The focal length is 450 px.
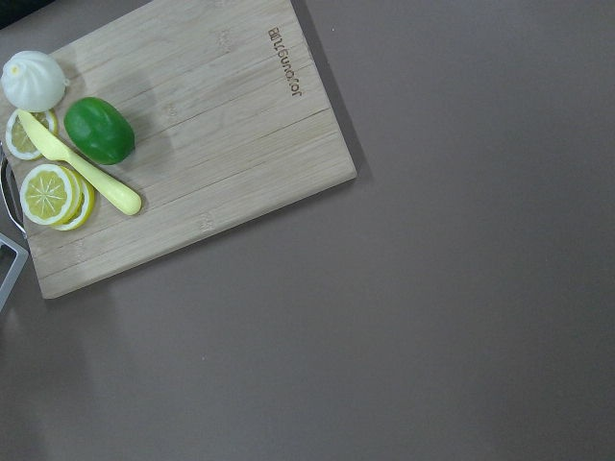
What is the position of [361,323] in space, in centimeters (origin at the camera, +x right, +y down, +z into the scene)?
(4.7, 7.9, 39.3)

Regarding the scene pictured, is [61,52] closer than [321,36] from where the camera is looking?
No

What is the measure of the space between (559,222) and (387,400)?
0.207 meters

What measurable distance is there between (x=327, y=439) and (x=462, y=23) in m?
0.385

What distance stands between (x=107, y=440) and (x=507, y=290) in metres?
0.396

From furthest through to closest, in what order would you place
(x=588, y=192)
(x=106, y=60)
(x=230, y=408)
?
1. (x=106, y=60)
2. (x=230, y=408)
3. (x=588, y=192)

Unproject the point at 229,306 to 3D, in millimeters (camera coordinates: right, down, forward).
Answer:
(-73, 69, 417)

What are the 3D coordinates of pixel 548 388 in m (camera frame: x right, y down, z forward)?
(0.195, 0.126, 0.361)

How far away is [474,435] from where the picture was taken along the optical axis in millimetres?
370

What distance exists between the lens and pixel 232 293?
0.417 metres

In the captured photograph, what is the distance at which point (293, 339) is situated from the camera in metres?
0.403

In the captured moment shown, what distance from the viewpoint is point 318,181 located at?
1.291 ft

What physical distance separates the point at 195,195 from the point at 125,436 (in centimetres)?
24.1

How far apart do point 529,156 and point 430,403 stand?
22.5 cm

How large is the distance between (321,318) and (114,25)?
0.352 m

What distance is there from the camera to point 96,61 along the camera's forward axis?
1.458 feet

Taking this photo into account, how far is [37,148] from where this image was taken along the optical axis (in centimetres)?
44.1

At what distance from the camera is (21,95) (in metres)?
0.422

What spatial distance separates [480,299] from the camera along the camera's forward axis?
37.6cm

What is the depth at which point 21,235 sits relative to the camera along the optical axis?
0.464 m

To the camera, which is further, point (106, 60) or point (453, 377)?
point (106, 60)

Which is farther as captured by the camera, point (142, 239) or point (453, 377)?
point (142, 239)

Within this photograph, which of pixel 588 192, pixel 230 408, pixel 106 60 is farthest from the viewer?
pixel 106 60
